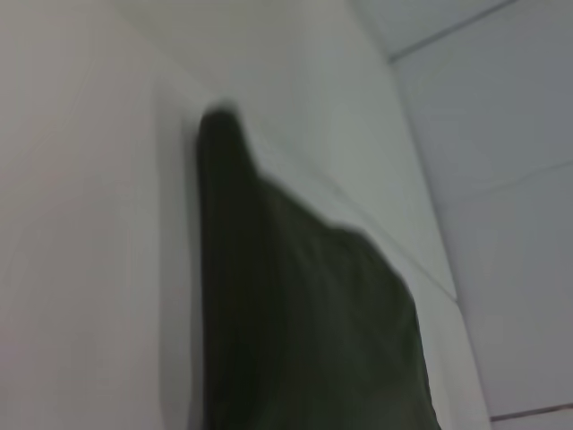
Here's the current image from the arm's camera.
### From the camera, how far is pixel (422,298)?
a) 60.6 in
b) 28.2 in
b) 28.2 in

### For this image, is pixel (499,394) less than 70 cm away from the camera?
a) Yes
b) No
b) No

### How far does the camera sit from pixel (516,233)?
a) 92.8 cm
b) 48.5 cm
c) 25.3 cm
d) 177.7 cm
a) 92.8 cm

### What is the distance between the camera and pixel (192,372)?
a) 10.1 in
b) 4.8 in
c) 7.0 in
a) 10.1 in

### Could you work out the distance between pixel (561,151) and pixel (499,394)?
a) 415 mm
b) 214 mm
a) 415 mm

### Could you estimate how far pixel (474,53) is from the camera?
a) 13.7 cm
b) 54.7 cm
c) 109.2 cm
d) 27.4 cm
c) 109.2 cm

